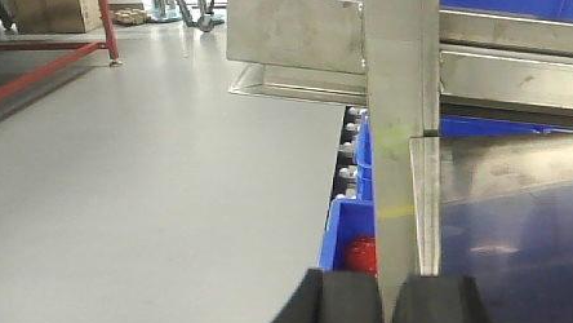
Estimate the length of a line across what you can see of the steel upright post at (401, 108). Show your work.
Real span ≈ 6.0 cm
Endpoints: (369, 110), (437, 106)
Span in the image = √((437 − 369)² + (110 − 106)²) = 68 px
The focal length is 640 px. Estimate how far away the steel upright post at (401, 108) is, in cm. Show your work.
Distance from the camera = focal length × real span ÷ span in the image = 640 × 6.0 ÷ 68 = 56.5 cm
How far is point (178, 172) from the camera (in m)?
2.131
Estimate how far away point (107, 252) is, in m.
1.674
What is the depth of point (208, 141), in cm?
239.1
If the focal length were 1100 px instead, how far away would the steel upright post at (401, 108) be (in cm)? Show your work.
Distance from the camera = focal length × real span ÷ span in the image = 1100 × 6.0 ÷ 68 = 97.1 cm
